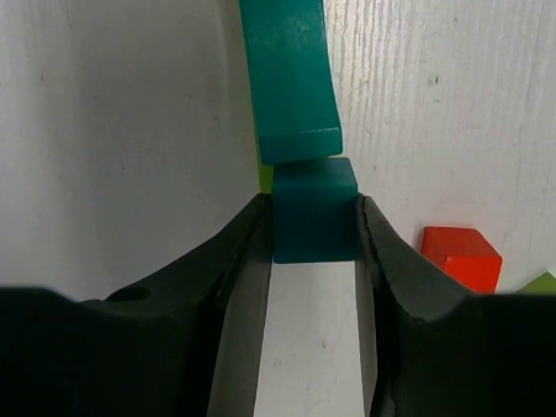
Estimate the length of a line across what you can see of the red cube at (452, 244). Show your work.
Real size ~ 3.6 cm
Endpoints: (427, 225), (498, 279)
Size in the image = sqrt((498 - 427)**2 + (279 - 225)**2) = 89 px
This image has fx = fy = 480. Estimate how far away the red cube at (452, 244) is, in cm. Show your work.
Distance from the camera = focal length * real size / size in the image = 480 * 3.6 / 89 = 19.4 cm
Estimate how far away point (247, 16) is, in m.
0.136
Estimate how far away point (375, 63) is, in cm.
18.5
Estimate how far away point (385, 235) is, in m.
0.109
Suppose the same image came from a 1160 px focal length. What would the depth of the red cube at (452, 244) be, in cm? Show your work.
Distance from the camera = focal length * real size / size in the image = 1160 * 3.6 / 89 = 46.9 cm
